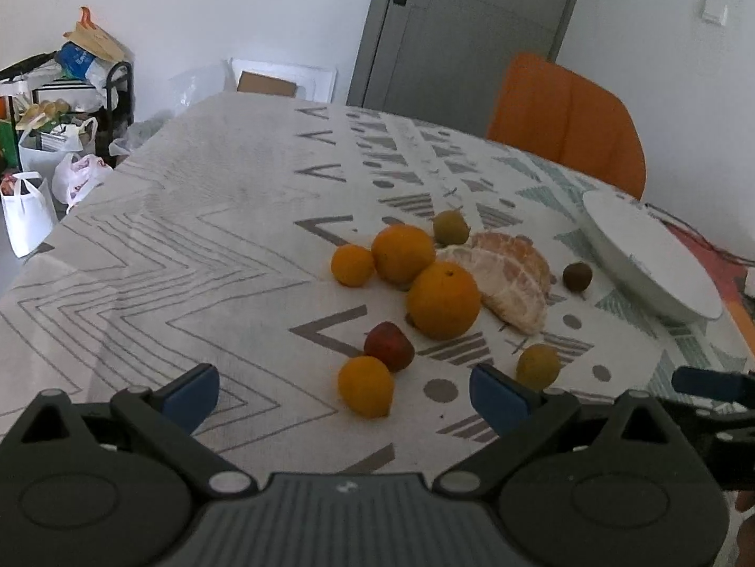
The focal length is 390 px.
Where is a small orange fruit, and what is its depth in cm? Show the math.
Location: (442, 301)
Opposite edges: (417, 328), (471, 274)
Apparent span = sqrt((471 - 417)**2 + (328 - 274)**2) = 76 px
Real span ~ 4.1 cm
Distance = focal length * real span / apparent span = 390 * 4.1 / 76 = 21.0 cm
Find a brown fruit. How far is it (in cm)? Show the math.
Location: (386, 344)
Opposite edges: (369, 332), (411, 360)
Apparent span = sqrt((411 - 369)**2 + (360 - 332)**2) = 50 px
Real span ~ 2.4 cm
Distance = focal length * real span / apparent span = 390 * 2.4 / 50 = 18.7 cm
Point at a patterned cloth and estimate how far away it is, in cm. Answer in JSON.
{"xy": [201, 251], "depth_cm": 21.9}
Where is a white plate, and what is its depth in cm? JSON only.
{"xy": [635, 246], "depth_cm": 36.8}
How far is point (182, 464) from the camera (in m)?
0.062
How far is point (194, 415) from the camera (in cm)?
11.4
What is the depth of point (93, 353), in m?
0.152
